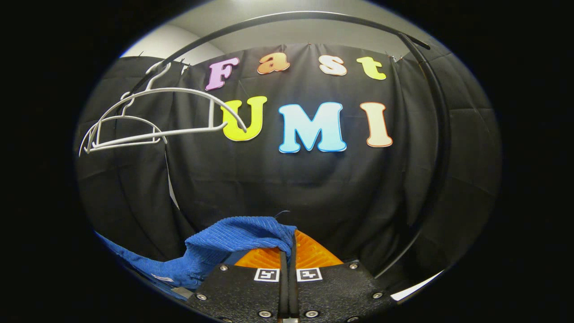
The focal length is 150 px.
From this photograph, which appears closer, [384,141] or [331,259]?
[331,259]

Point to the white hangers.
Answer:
(152, 121)

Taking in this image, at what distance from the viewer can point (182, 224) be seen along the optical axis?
83.8cm

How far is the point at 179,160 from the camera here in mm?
812

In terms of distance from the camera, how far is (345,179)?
0.688m

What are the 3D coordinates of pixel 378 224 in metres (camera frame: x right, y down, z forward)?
(0.559, 0.416, 0.692)

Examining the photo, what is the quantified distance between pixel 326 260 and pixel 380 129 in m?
0.794

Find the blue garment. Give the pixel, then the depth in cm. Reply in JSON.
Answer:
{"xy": [233, 242], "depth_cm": 10.1}

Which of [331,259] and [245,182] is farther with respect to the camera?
[245,182]

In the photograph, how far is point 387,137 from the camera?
638mm

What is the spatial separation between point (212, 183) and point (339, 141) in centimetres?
78.5

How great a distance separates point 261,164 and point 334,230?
59.4cm

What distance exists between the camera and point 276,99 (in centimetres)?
72.3

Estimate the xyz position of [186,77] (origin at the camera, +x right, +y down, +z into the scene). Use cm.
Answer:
(-86.9, -84.3, 75.1)

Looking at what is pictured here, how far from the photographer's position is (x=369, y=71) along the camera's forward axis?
2.022 feet

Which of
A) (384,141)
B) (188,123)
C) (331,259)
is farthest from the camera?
(188,123)

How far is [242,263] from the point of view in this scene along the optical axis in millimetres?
74

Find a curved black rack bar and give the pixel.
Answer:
(437, 148)

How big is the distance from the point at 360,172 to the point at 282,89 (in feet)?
2.192

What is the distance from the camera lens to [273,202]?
74.6 centimetres
